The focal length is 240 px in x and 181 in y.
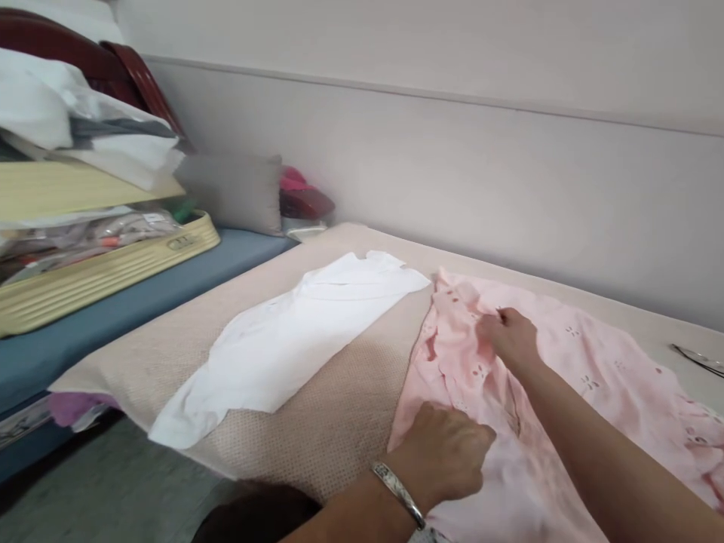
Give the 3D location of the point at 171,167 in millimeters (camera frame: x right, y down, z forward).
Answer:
(-381, -277, 483)

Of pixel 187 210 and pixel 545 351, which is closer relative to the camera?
pixel 545 351

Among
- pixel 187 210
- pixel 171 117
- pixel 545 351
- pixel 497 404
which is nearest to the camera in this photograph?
pixel 497 404

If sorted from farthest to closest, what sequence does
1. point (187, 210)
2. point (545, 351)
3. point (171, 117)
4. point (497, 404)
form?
point (171, 117) → point (187, 210) → point (545, 351) → point (497, 404)

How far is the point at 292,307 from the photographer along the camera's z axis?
48.6 cm

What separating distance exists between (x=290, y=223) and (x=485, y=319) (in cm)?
69.9

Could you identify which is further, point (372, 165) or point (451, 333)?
point (372, 165)

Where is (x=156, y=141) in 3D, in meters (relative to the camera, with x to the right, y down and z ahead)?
(-0.375, -0.317, 0.442)

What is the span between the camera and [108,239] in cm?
46.1

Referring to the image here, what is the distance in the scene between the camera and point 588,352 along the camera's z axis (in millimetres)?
520

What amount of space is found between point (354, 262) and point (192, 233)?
1.326 feet

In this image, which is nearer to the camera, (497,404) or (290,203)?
(497,404)

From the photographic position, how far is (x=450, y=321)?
18.80 inches

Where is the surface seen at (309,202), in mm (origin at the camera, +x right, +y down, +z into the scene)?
(-180, -317, 818)

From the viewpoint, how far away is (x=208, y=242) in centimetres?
64.5

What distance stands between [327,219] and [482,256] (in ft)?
1.859

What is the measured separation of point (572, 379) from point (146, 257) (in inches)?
36.66

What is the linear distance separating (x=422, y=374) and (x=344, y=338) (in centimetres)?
16.0

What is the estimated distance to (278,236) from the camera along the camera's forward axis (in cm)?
76.9

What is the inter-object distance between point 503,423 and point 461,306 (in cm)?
25.1

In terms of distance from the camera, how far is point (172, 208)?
633 millimetres

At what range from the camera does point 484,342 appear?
40.2 centimetres

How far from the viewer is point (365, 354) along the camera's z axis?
17.36 inches
